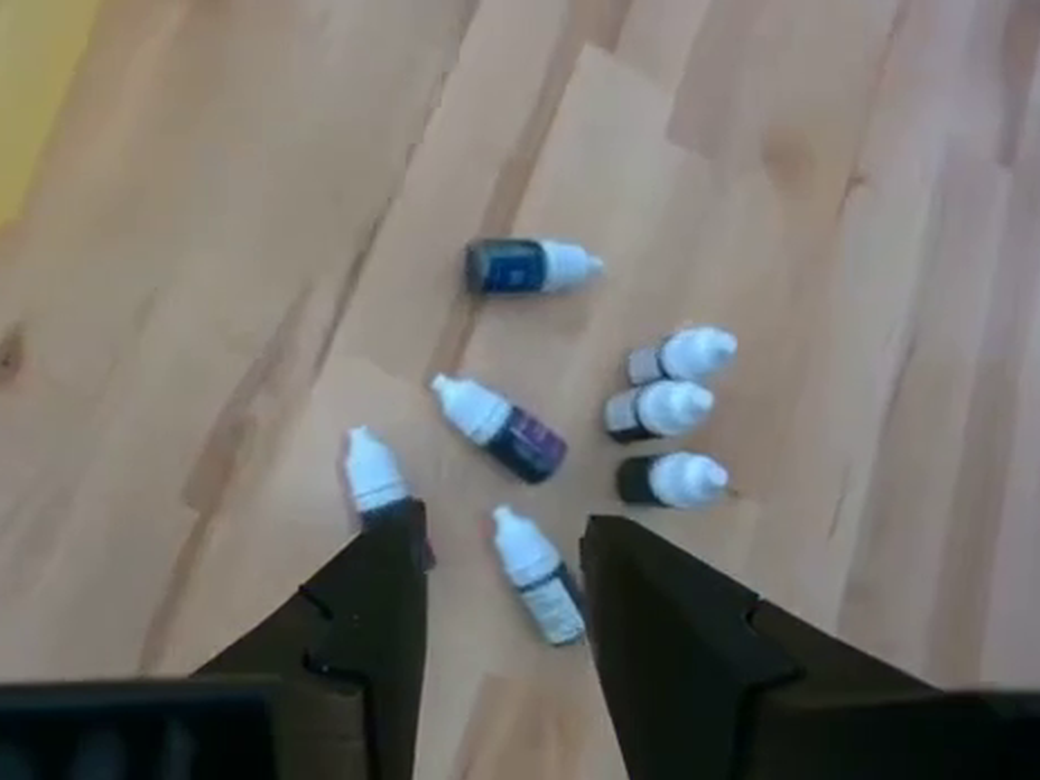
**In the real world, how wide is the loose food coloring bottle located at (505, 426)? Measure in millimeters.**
19 mm

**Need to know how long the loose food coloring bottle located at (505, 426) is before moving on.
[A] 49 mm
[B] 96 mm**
A

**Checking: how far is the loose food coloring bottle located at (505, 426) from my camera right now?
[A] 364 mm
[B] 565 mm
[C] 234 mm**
C

